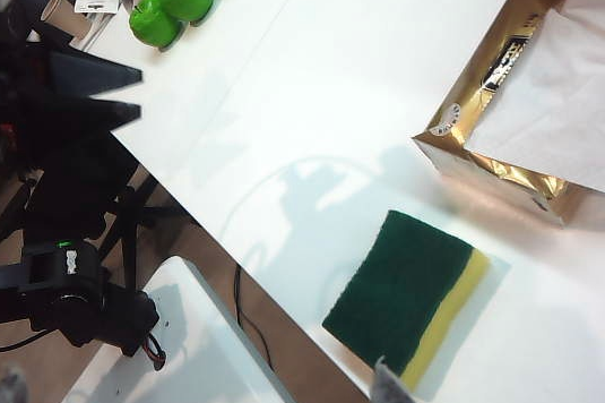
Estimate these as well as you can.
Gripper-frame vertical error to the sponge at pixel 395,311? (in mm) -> Down: 176 millimetres
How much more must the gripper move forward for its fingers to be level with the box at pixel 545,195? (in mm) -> 181 millimetres
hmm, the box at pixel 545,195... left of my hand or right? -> Right
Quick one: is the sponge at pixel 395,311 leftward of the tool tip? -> No
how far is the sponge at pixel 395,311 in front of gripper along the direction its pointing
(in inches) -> 7.3 inches
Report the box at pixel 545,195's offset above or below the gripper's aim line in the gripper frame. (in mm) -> Down: 79 millimetres
